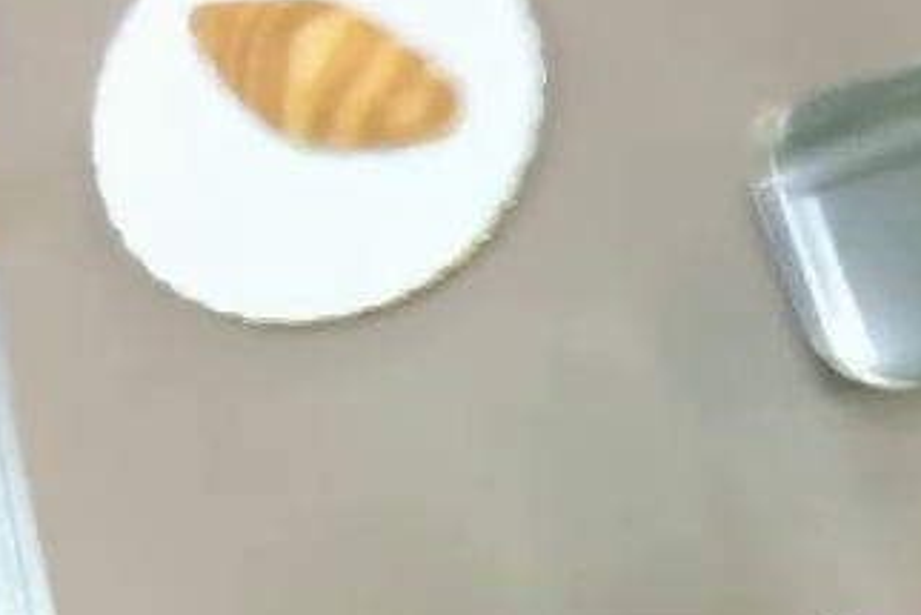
The true width of the golden-brown bread is 0.07 meters.
The distance from the camera to the golden-brown bread is 0.44 meters.
